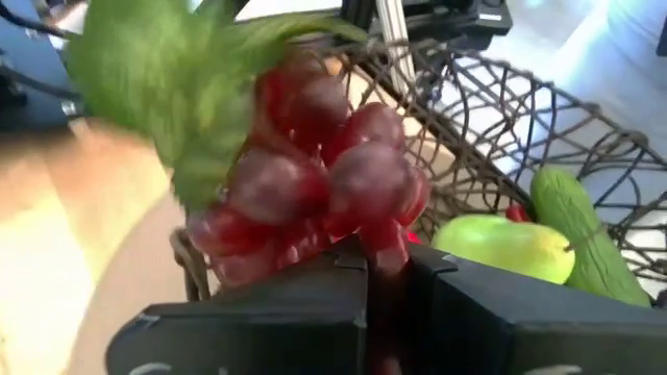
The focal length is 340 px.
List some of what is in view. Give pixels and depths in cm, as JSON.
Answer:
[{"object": "green leaf", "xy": [206, 104], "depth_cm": 8.8}]

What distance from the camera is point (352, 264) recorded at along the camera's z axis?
0.213ft

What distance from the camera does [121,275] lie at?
223 mm

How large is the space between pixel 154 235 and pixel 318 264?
22.3 cm

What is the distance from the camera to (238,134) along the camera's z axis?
89mm

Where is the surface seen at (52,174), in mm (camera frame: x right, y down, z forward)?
(-221, -13, 260)

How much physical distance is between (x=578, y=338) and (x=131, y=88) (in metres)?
0.10

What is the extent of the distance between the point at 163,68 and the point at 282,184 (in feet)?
0.14

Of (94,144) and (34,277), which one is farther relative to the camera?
(94,144)

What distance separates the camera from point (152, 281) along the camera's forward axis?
225mm

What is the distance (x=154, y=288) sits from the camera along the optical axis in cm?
22.3

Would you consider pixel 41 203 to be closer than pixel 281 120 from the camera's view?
No

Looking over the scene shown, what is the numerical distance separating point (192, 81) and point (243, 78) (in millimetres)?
13

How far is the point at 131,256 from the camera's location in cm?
23.3

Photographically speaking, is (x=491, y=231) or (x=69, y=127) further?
(x=69, y=127)

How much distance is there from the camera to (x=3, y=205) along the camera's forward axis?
0.24 meters

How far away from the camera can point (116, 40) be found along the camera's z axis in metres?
0.09

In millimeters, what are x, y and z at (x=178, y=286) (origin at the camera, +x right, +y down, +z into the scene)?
(-107, 65, 227)
